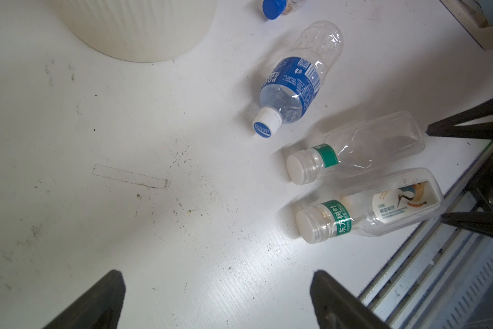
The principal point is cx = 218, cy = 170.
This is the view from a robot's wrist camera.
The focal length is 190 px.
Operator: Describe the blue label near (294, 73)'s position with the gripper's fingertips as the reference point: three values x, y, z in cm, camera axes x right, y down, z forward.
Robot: (8.9, -15.8, 12.9)
